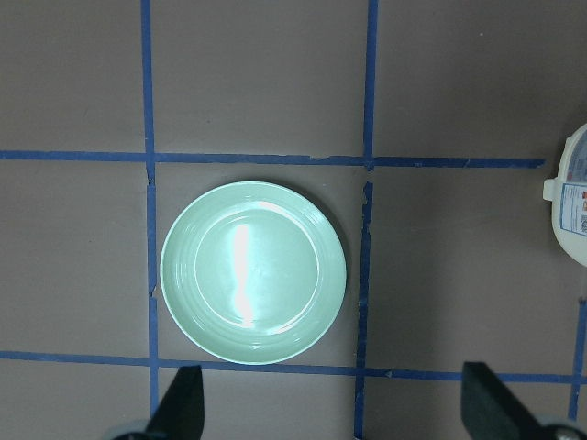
proximity winner the spot at (177,422) vs the spot at (289,193) ... the spot at (177,422)
lens-to-spot at (488,371) distance ... 13.8 cm
viewer distance to the spot at (206,15) ... 45.2 cm
viewer distance to the spot at (125,163) ... 47.7 cm
the spot at (211,313) depth (from camera) ... 48.9 cm
the spot at (389,36) z-depth ... 44.4 cm
line length the spot at (206,15) to the spot at (177,422) ... 43.7 cm
